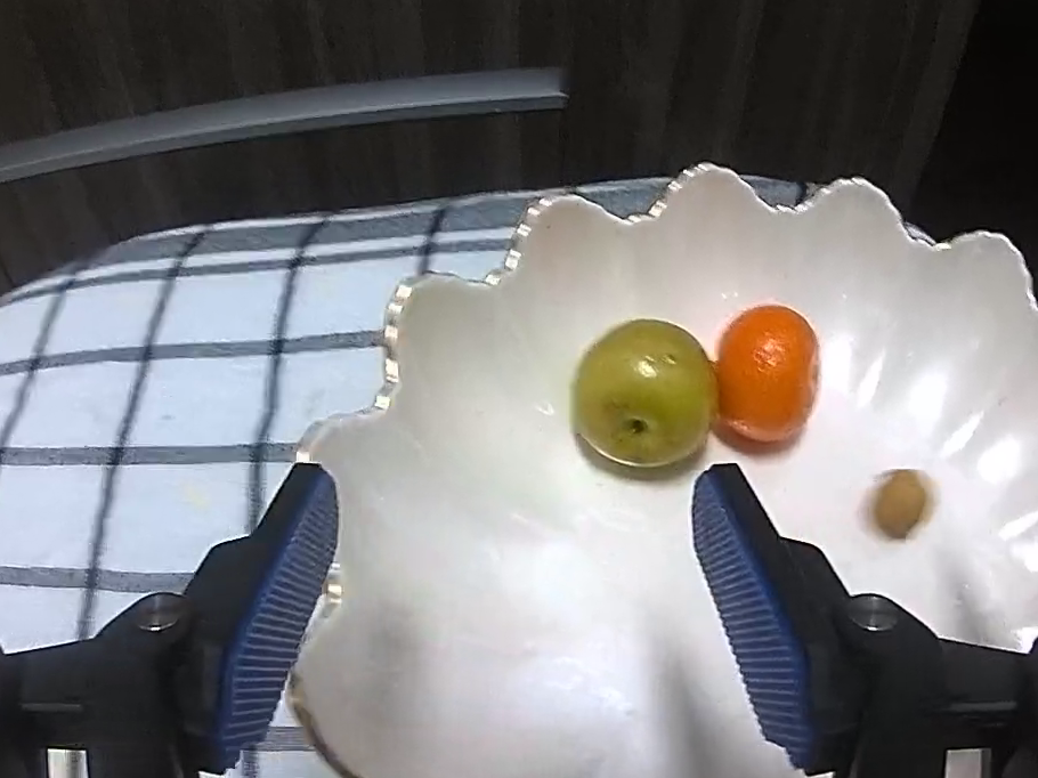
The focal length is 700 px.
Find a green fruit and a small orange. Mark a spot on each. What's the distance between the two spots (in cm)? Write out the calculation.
Green fruit: pixel (646, 394), depth ≈ 20.8 cm
Small orange: pixel (765, 367), depth ≈ 21.7 cm
Difference across the image ≈ 4.2 cm
Depth difference = 21.7 - 20.8 = 0.9 cm
Distance = √(difference across the image² + depth difference²) = √(4.2² + 0.9²) = 4.3 cm
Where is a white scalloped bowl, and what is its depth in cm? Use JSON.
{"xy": [519, 666], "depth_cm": 18.1}
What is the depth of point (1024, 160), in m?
0.505
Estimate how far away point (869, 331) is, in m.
0.250
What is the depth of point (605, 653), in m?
0.187
